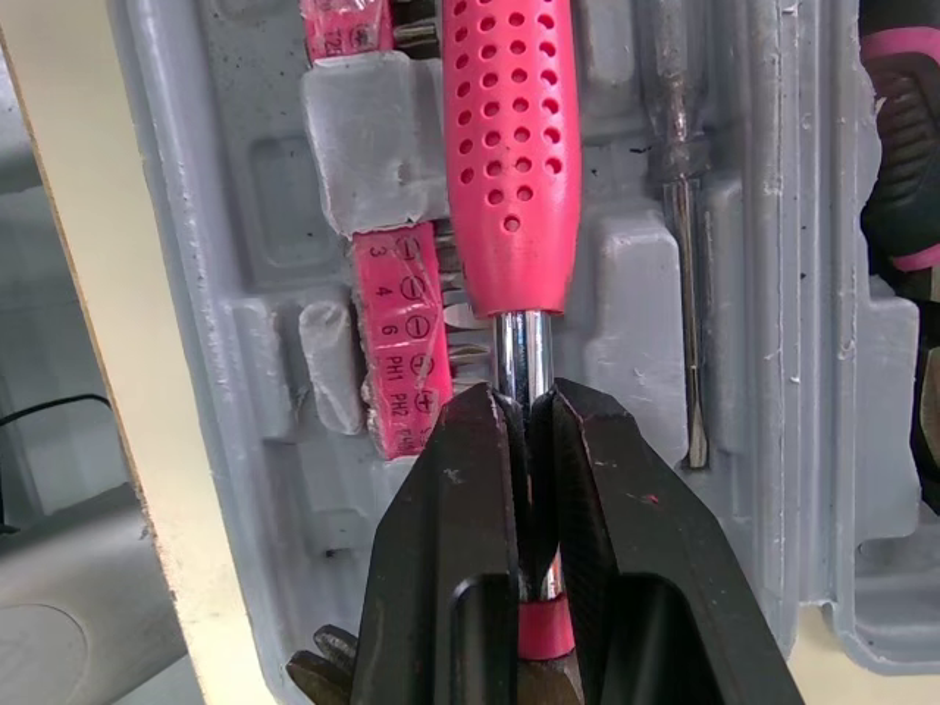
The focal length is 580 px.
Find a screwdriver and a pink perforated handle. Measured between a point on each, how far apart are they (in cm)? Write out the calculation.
Screwdriver: pixel (673, 65), depth ≈ 10.8 cm
Pink perforated handle: pixel (510, 84), depth ≈ 9.1 cm
Difference across the image ≈ 3.4 cm
Depth difference = 10.8 - 9.1 = 1.7 cm
Total distance = sqrt(difference across the image^2 + depth difference^2) = sqrt(3.4^2 + 1.7^2) = 3.8 cm
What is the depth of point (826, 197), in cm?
10.7
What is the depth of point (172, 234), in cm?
11.0
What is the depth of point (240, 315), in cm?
11.7
